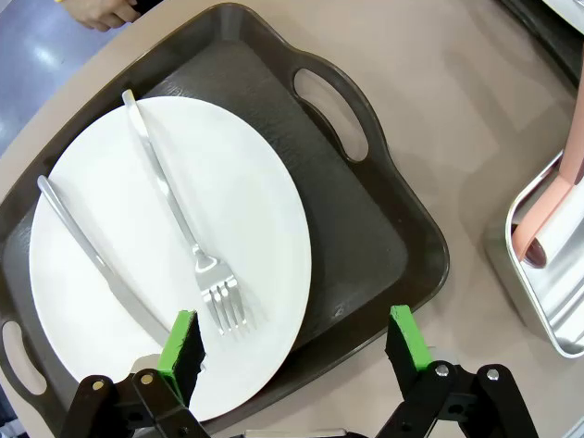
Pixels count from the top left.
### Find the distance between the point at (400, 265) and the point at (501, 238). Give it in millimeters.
Straight line: 74 mm.

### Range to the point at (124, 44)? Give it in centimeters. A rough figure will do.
Maybe 29 cm.

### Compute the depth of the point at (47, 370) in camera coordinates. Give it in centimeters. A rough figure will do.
I'd say 25 cm.

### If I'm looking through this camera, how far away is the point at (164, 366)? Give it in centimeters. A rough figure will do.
It's 10 cm away.

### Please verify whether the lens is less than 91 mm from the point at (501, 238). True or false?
False.

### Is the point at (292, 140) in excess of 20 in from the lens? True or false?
False.

